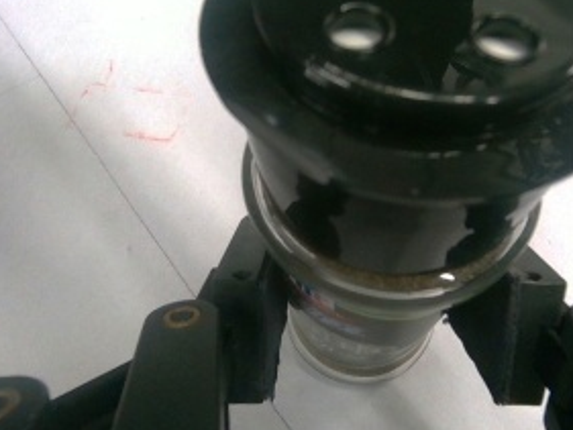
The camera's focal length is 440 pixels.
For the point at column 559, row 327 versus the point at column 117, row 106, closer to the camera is the point at column 559, row 327.
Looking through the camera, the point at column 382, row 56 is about 3.1 centimetres away.
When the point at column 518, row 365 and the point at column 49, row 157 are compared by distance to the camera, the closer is the point at column 518, row 365.
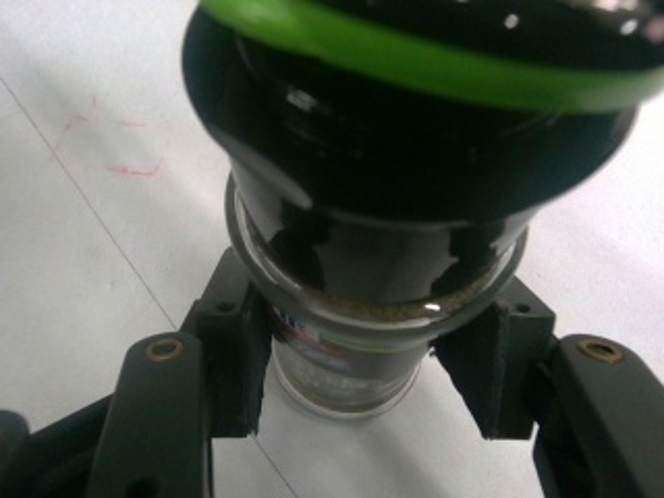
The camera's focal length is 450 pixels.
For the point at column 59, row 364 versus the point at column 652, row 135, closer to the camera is the point at column 59, row 364.
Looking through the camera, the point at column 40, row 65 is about 18.6 centimetres away.
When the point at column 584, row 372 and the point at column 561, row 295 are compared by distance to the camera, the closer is the point at column 584, row 372.
